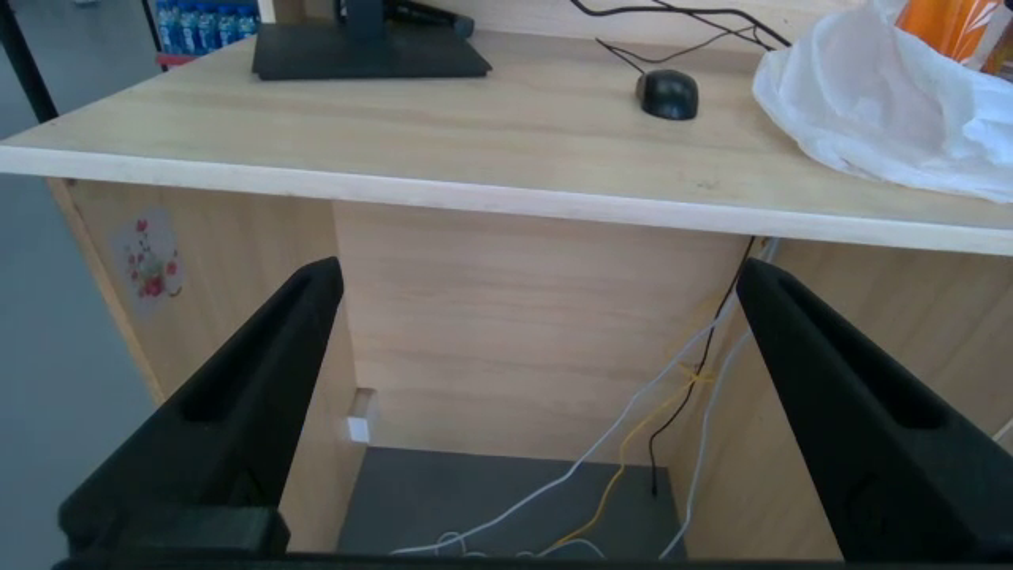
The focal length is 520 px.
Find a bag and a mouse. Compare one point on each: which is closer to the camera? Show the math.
Bag: at (888, 111), depth ≈ 34.7 cm
Mouse: at (667, 87), depth ≈ 45.4 cm
Depths: 34.7 < 45.4
Closer to the camera: bag
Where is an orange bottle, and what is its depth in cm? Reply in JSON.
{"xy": [952, 32], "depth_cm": 39.1}
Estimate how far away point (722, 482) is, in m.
0.954
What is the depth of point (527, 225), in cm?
84.3
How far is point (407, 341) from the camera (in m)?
1.015
